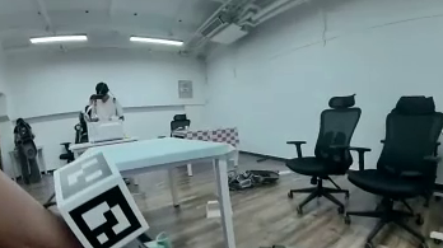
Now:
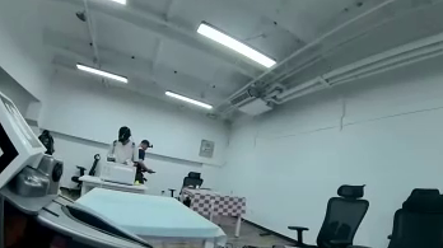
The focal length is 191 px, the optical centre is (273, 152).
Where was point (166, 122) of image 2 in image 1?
[136, 71]
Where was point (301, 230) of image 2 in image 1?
[299, 144]
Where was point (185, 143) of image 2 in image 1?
[161, 87]
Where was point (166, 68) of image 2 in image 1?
[124, 12]
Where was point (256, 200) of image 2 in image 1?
[247, 128]
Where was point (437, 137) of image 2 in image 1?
[422, 47]
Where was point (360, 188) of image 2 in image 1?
[351, 98]
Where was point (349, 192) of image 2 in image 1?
[340, 103]
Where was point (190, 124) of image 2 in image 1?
[162, 66]
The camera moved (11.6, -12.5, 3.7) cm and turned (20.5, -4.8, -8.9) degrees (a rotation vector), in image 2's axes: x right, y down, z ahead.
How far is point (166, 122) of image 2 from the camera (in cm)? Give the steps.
Same point in image 1: (136, 71)
Lens distortion: too large to triangulate
Depth by eye ≈ 495.9 cm
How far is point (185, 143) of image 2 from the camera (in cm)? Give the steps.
Same point in image 1: (161, 87)
Lens distortion: too large to triangulate
Depth by eye ≈ 525.7 cm
